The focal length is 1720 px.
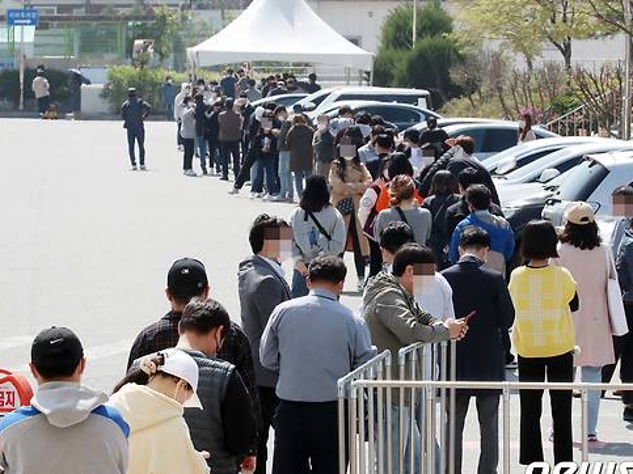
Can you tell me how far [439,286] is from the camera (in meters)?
9.88

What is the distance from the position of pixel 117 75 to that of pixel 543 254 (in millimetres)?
60323

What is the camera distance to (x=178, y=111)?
41188 mm

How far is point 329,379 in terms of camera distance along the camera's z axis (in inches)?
339

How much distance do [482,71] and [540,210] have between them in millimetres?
33571

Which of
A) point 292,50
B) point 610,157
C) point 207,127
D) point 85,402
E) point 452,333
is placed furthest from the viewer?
point 292,50

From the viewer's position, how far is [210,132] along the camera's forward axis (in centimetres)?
3612

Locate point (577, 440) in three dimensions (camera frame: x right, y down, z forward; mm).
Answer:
(1769, 1382, 11725)

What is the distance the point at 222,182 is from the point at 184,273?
88.0 ft

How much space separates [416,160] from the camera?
22.5 meters

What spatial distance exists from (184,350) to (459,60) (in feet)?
165

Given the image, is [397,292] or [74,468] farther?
[397,292]

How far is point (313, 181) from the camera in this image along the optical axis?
14.4 metres

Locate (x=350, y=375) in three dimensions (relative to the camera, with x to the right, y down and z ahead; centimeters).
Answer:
(16, 65, 816)

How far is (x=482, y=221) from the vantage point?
43.7 ft

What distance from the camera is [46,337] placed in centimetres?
605

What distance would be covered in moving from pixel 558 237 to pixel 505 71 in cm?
3988

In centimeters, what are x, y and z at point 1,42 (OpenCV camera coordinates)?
(-1408, -872, 7681)

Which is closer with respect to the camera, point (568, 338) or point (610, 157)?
point (568, 338)

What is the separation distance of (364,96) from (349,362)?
1205 inches

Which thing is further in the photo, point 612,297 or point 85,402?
point 612,297

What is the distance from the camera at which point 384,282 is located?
948cm

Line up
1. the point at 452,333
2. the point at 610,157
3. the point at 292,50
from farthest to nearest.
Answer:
1. the point at 292,50
2. the point at 610,157
3. the point at 452,333
